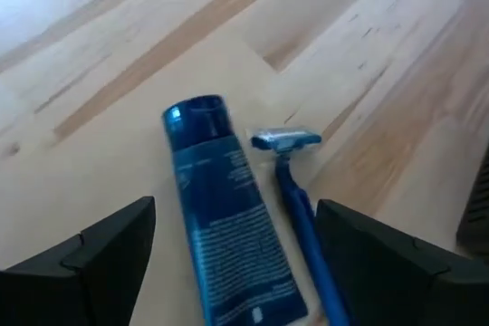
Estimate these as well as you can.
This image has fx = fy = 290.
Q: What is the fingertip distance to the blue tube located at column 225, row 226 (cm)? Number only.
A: 0.7
